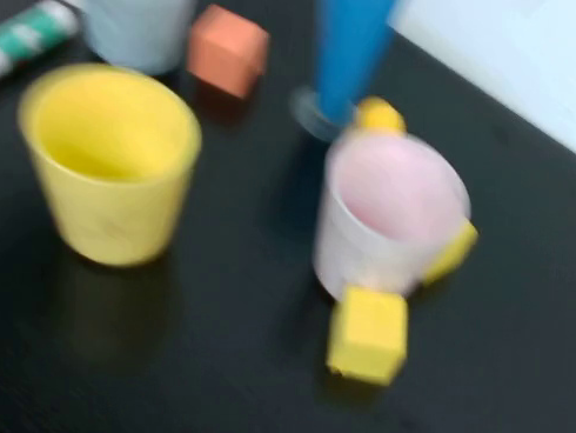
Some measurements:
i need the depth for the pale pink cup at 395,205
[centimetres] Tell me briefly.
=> From the lens, the pale pink cup at 395,205 is about 43.7 cm away.
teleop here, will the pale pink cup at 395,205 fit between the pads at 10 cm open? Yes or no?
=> yes
